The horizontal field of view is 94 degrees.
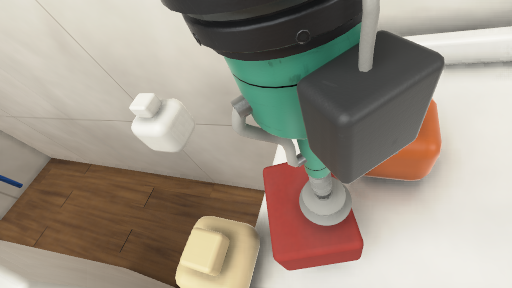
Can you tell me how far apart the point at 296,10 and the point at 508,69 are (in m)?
0.520

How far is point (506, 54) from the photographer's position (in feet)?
1.235

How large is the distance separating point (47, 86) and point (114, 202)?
90.4 cm

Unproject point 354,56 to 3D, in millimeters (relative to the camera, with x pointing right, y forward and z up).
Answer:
(27, 65, 24)

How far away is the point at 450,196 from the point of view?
30.5 centimetres

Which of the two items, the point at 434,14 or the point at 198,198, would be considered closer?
the point at 434,14

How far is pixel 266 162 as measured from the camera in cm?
106.2

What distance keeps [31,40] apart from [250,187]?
43.39 inches

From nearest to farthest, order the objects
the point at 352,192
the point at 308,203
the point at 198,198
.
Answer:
the point at 308,203
the point at 352,192
the point at 198,198

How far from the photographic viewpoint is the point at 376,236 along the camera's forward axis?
0.304m

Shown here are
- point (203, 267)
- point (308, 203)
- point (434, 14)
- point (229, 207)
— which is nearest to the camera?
point (308, 203)

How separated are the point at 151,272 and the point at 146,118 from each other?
3.876ft

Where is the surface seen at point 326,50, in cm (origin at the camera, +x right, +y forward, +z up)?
(1.9, 6.6, 2.6)

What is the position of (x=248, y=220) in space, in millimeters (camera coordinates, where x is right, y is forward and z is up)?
(-41, 1294, -413)

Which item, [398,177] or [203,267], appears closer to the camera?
[203,267]

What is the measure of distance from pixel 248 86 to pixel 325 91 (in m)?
0.030

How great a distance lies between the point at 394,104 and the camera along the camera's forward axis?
0.059 meters

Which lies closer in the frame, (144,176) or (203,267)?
(203,267)

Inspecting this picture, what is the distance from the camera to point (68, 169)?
2024mm

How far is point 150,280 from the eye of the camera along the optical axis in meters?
1.142

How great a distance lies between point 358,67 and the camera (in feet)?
0.205

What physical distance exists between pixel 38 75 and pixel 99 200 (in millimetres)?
1028

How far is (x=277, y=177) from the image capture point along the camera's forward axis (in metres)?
0.257
